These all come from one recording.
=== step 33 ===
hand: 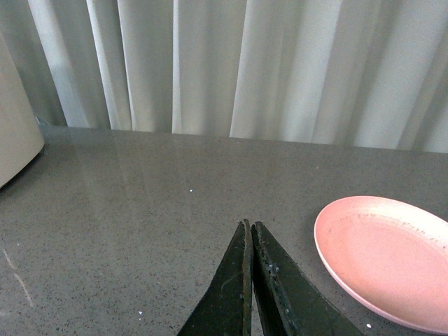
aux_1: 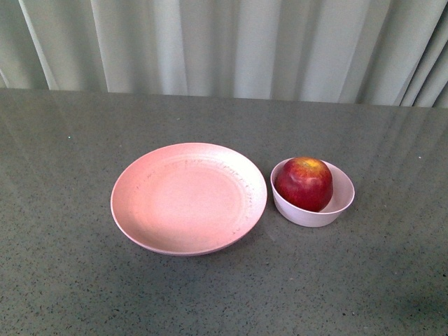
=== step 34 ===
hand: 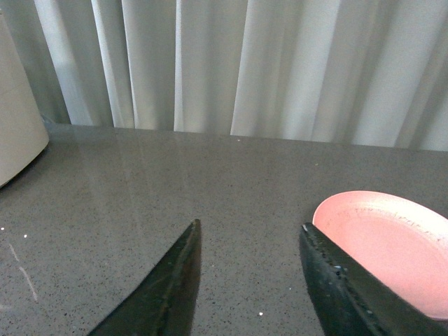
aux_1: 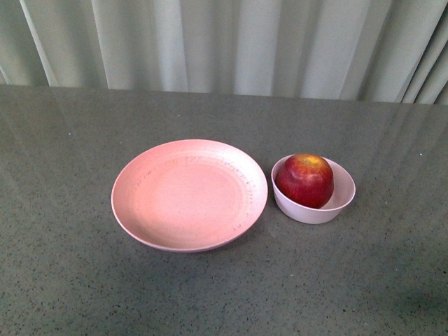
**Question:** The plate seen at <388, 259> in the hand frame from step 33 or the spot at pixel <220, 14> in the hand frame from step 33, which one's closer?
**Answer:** The plate seen at <388, 259> in the hand frame from step 33.

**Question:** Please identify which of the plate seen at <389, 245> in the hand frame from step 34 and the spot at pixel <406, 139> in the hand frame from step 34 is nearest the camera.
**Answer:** The plate seen at <389, 245> in the hand frame from step 34.

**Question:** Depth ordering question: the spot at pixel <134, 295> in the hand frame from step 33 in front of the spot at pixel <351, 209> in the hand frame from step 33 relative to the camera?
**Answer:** Yes.

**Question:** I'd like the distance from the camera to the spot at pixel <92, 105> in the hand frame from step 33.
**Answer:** Around 0.753 meters.

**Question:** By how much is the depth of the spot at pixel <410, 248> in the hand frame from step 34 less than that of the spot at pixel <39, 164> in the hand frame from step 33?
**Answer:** 0.216 meters.

